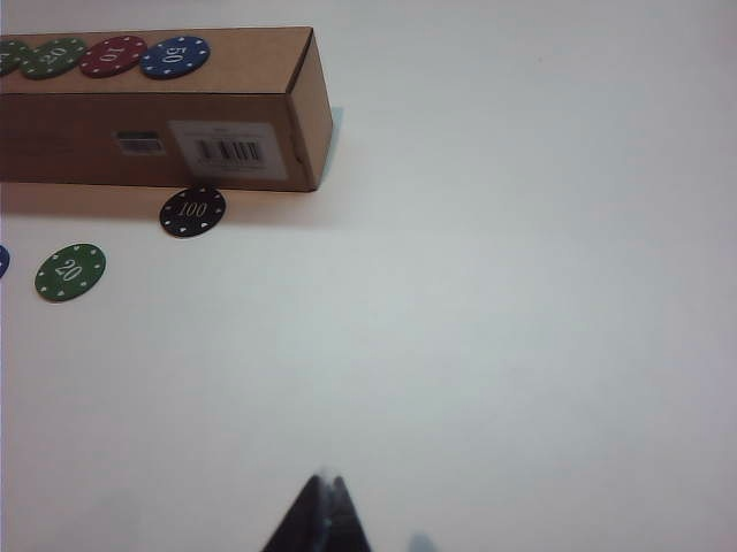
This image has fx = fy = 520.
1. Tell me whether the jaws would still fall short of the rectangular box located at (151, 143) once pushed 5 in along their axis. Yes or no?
yes
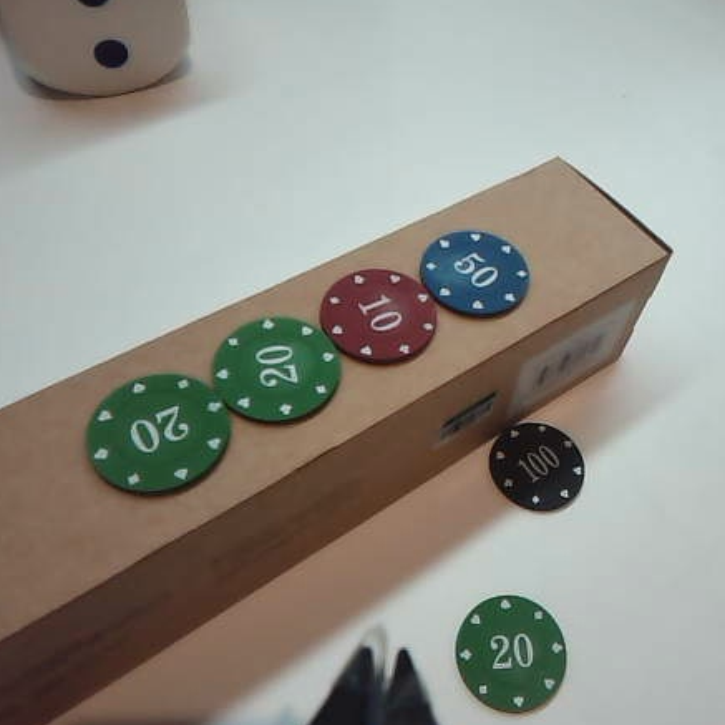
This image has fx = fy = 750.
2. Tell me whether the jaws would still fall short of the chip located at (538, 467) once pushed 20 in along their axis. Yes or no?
no
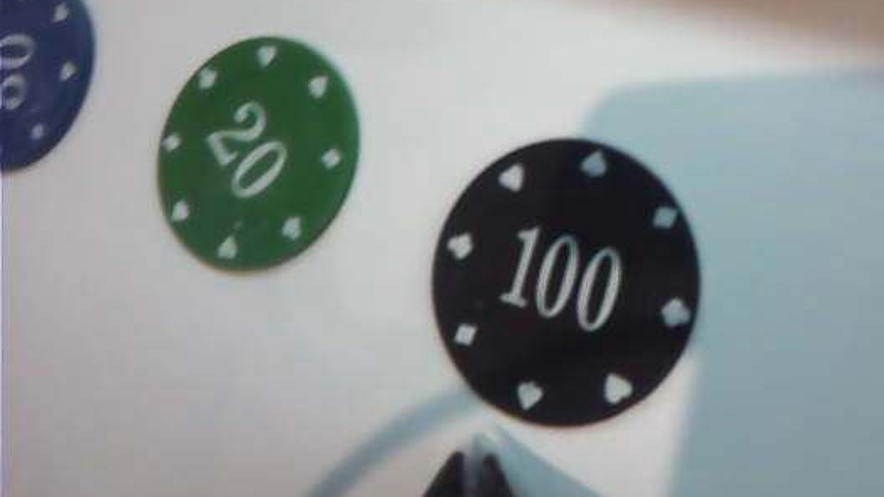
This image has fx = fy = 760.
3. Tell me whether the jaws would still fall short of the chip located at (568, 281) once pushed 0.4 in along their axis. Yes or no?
yes
